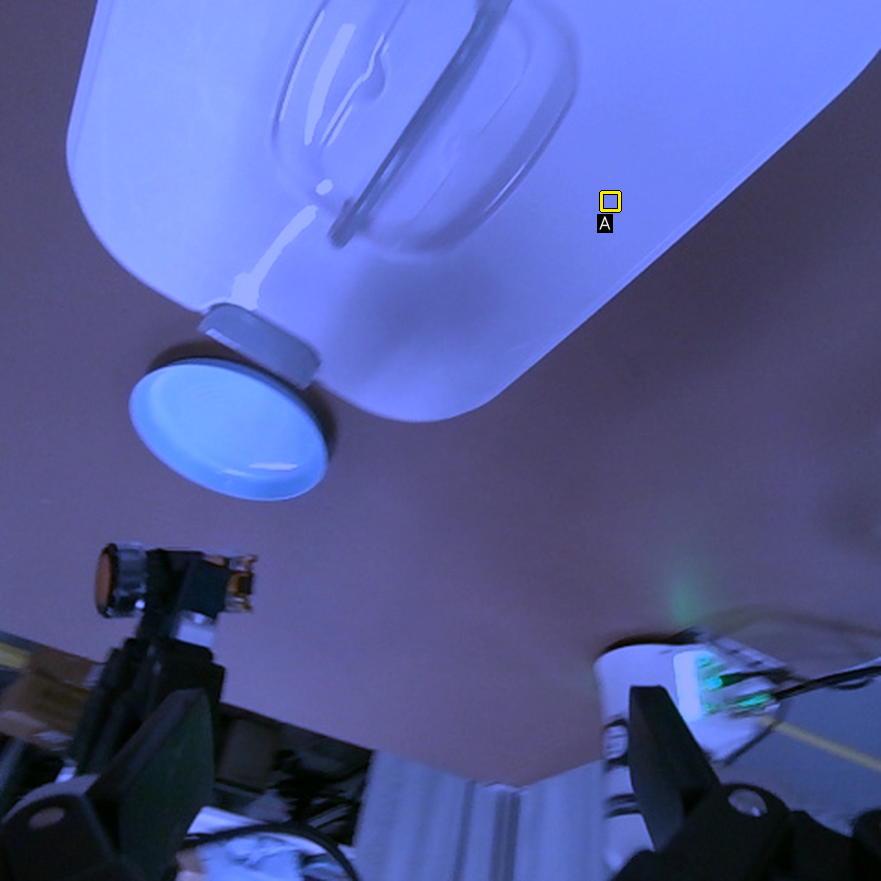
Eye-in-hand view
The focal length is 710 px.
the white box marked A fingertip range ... 224 millimeters
